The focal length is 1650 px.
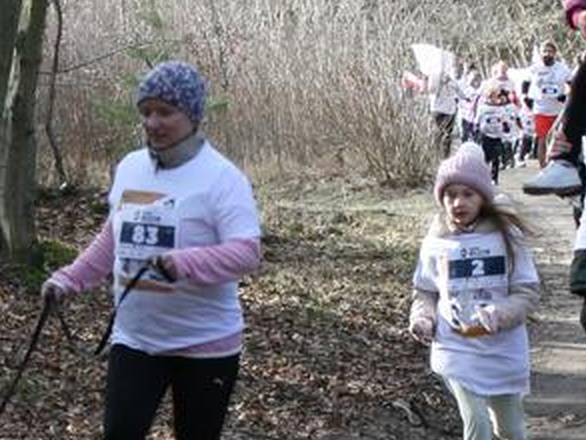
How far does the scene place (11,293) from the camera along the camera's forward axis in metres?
12.4

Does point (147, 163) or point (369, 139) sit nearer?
point (147, 163)

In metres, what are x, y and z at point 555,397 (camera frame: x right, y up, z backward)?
(1.63, -1.10, -10.19)

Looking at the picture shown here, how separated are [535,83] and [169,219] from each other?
1869cm

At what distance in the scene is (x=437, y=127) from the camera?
26505 mm

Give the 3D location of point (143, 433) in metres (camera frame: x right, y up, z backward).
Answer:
(-0.53, -0.76, -5.92)

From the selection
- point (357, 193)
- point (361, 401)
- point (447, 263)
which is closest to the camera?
point (447, 263)

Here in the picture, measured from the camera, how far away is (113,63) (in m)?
23.8

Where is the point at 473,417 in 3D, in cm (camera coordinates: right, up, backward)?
(78, -85, -713)

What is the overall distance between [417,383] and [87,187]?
11609 mm

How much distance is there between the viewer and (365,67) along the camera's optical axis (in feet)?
84.5

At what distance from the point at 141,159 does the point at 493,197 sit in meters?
1.89

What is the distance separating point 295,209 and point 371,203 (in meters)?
1.48

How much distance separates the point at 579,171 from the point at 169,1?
872 inches

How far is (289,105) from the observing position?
26976 millimetres

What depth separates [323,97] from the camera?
26.3 m

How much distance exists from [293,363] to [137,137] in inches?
465

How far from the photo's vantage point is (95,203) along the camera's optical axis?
19.6m

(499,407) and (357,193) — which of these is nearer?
(499,407)

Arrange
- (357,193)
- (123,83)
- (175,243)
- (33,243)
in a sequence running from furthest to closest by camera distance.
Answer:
(357,193) → (123,83) → (33,243) → (175,243)

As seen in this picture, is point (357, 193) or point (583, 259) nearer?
point (583, 259)

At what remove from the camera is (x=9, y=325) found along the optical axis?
11346 mm

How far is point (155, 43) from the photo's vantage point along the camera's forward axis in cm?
2033
